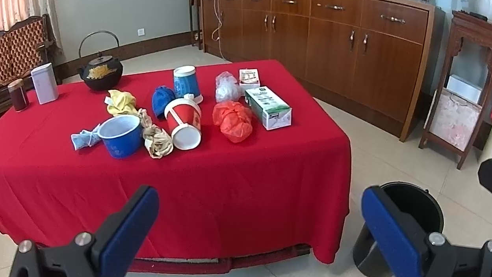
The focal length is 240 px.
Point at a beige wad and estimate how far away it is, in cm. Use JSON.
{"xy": [156, 139], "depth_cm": 39.9}
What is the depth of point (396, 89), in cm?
114.9
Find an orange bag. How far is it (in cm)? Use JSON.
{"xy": [234, 120], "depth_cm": 42.9}
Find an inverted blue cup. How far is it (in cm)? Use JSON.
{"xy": [187, 83], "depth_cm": 54.2}
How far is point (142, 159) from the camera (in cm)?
39.1
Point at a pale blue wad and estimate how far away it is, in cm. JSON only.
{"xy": [84, 140], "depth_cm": 39.2}
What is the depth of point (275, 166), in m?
0.43
